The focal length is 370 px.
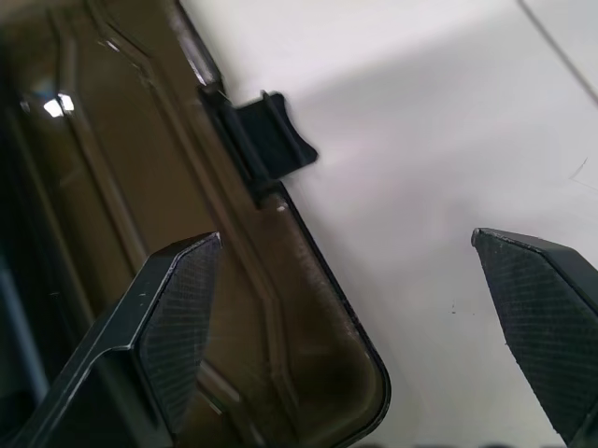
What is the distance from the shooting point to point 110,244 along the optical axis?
0.134 m

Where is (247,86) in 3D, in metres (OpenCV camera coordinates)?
(-0.020, -0.059, 0.157)

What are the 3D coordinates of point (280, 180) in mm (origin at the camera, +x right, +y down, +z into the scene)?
(-5, -17, 141)

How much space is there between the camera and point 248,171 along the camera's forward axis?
138 millimetres

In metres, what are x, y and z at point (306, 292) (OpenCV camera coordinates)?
(0.004, 0.023, 0.127)

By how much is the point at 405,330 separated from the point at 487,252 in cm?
4.2

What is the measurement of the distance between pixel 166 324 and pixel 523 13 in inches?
7.80

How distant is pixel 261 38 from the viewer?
166mm

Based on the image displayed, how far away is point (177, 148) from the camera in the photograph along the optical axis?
0.474 feet

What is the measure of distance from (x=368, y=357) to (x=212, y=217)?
0.239 feet

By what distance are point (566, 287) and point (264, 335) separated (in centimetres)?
8.6

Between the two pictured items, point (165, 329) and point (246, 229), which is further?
point (246, 229)

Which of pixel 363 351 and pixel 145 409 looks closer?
pixel 145 409

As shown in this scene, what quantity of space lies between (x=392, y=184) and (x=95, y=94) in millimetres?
128

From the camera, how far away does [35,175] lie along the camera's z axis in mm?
142

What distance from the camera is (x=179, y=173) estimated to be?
0.141 meters

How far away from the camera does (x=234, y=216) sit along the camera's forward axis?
136 millimetres

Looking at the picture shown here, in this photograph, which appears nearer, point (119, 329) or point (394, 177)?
point (119, 329)

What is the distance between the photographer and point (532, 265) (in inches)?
3.02

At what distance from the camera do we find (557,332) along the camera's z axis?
0.069m

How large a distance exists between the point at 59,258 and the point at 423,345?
131 mm
